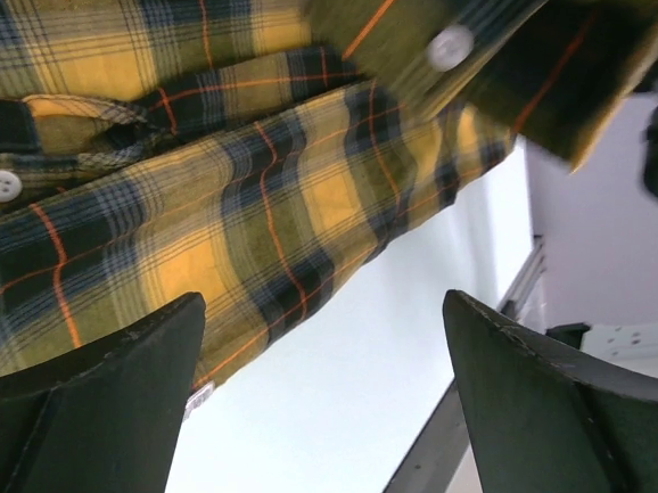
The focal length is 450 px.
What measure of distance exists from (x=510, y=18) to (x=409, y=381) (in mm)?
399

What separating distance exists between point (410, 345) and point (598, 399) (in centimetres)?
42.9

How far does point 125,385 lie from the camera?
93mm

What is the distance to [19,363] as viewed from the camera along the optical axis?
0.587 feet

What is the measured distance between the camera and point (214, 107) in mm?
262

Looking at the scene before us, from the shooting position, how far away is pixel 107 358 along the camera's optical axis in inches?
3.54

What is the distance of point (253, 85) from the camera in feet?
0.925

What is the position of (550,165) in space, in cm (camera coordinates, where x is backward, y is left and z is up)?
(-82.9, -40.7, 15.0)

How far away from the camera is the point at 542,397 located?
82mm

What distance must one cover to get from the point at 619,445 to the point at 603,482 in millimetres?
11

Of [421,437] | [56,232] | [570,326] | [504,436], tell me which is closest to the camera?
[504,436]

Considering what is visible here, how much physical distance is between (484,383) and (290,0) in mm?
288

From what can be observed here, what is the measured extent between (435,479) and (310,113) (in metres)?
0.470

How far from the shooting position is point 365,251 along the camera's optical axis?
36.8 centimetres

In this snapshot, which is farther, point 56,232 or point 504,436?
point 56,232

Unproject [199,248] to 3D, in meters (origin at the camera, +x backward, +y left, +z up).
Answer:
(-0.255, 0.074, -0.001)

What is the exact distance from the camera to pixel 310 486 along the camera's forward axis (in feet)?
1.201

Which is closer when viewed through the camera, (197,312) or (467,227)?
(197,312)

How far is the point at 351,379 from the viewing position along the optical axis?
402mm

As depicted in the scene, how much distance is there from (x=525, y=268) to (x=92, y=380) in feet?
2.768

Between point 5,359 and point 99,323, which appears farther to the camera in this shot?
point 99,323

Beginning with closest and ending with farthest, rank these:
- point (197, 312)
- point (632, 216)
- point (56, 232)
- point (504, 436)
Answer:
point (504, 436), point (197, 312), point (56, 232), point (632, 216)

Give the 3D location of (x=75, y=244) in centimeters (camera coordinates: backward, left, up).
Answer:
(-17.6, 10.0, 0.1)
